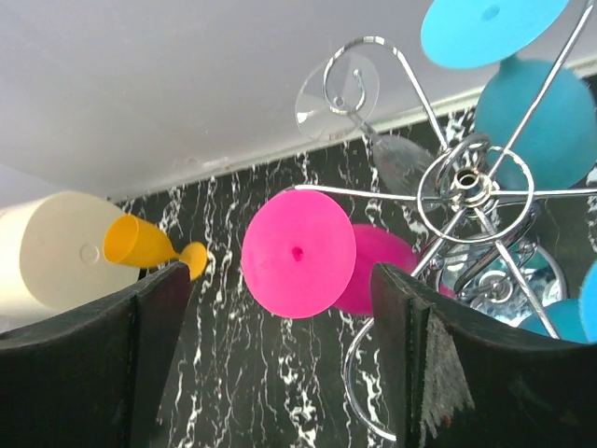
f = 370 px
(1) Between the blue disc at (x=465, y=33) and the pink cup at (x=299, y=245), which lies closer to the gripper fingers?
Solution: The pink cup.
